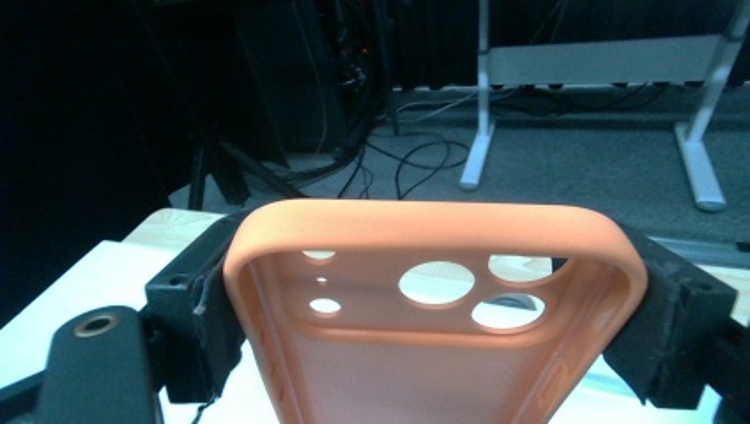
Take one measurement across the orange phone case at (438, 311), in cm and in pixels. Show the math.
Real size ≈ 7.4 cm
Edge pixels: (236, 311), (632, 311)
Apparent size = 632 − 236 = 396 px
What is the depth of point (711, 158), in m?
1.360
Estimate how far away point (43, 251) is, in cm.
106.0
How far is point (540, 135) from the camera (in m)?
1.649
